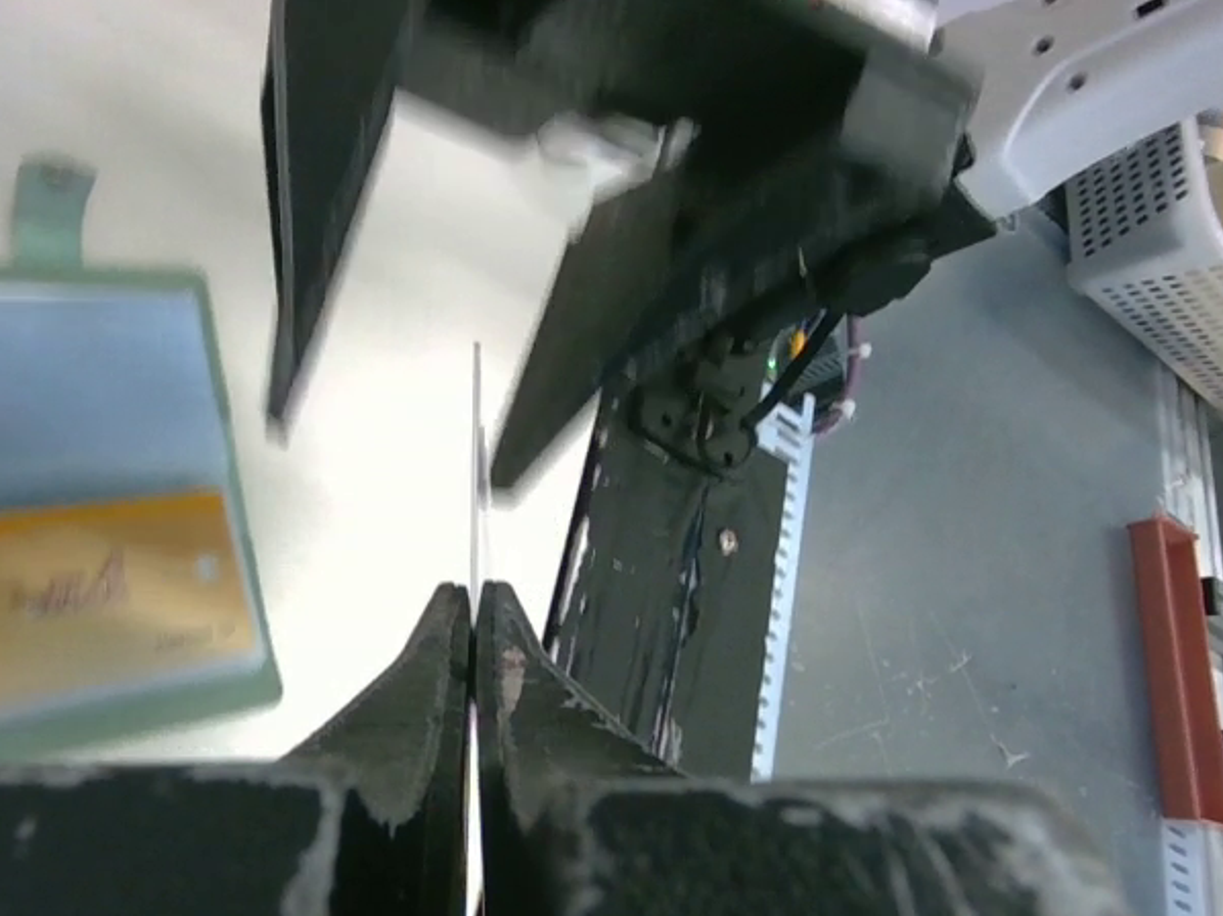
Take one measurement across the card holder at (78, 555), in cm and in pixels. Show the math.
Physical size ≈ 15.7 cm
Opposite edges: (14, 262), (101, 738)
Size in the image = √((101 − 14)² + (738 − 262)²) = 484 px
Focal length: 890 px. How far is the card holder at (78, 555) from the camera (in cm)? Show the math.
Depth = focal length × physical size ÷ size in the image = 890 × 15.7 ÷ 484 = 28.9 cm
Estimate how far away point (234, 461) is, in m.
0.309
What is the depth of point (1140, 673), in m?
0.589
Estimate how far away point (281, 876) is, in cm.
3.1
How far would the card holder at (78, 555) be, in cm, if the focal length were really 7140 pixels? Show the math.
Depth = focal length × physical size ÷ size in the image = 7140 × 15.7 ÷ 484 = 231.6 cm
